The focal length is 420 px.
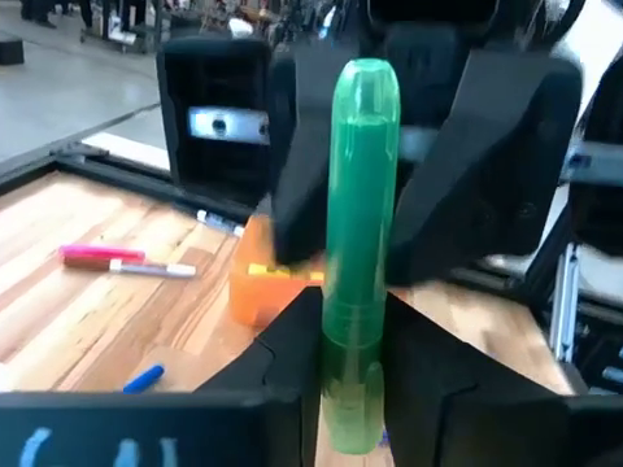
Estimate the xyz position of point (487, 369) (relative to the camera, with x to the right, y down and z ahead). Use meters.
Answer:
(0.028, 0.021, 0.065)

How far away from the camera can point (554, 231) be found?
22.79 inches

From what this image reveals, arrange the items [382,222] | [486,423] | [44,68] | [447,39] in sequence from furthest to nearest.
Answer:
1. [44,68]
2. [447,39]
3. [382,222]
4. [486,423]

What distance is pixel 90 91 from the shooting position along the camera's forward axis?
3.682 metres

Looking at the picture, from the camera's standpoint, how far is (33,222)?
49.6 cm

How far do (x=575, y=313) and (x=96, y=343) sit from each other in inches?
22.53

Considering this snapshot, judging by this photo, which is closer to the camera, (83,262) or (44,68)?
(83,262)

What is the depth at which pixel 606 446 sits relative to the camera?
0.036 m

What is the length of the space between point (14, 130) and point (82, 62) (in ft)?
6.822

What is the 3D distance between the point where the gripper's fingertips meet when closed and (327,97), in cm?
5.8

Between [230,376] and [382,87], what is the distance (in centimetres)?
5.0

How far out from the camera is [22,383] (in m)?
0.318

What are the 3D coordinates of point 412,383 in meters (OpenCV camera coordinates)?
(0.017, 0.026, 0.072)

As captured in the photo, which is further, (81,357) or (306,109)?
(81,357)

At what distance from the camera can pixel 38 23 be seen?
529.2 centimetres

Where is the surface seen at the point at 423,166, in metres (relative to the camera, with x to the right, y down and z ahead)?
(0.024, -0.014, 0.088)

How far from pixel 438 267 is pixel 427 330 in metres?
0.014

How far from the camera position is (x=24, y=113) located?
2.950 meters

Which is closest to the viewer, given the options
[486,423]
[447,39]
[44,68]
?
[486,423]

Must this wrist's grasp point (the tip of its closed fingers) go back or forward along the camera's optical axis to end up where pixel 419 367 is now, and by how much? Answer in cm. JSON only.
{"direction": "back", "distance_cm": 4.0}

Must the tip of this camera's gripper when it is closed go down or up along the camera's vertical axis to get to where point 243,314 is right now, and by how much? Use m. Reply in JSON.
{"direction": "down", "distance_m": 0.063}

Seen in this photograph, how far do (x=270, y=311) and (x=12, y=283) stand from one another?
0.825ft

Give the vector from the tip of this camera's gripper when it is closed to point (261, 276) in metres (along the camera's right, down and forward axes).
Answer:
(-0.059, 0.023, 0.305)

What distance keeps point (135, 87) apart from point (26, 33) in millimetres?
1914

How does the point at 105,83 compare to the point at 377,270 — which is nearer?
the point at 377,270

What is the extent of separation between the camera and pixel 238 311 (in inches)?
16.97

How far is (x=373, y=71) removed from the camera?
2.62 inches
